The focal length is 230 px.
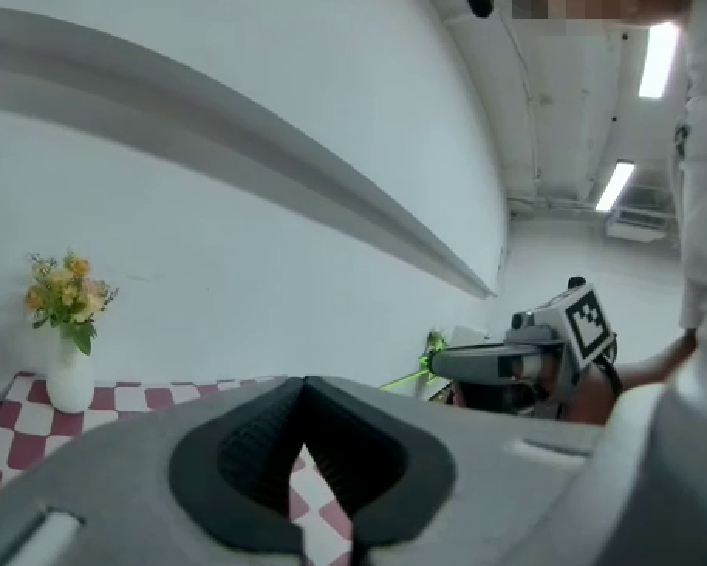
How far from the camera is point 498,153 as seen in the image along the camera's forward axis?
2.67m

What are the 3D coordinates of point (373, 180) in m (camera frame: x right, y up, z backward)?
(0.073, 0.331, -0.723)

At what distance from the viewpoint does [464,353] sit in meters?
0.22

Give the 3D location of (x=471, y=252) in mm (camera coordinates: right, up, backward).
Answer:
(978, 238, -1891)

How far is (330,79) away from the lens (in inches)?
20.31

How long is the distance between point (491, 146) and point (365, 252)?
246.2 centimetres

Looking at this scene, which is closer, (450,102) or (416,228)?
(416,228)

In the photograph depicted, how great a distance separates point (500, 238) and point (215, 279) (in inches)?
153.55

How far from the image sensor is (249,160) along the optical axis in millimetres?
548

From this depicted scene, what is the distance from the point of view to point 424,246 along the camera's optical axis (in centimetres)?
148.4

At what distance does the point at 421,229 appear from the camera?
1.15m

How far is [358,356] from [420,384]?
4.047 feet

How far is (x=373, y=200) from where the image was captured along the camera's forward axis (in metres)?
0.89

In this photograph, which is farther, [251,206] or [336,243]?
[336,243]

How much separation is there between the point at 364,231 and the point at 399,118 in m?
0.48

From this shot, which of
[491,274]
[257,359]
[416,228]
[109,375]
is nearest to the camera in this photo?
[109,375]

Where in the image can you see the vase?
(70, 378)

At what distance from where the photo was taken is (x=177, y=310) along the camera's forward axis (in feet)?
1.58
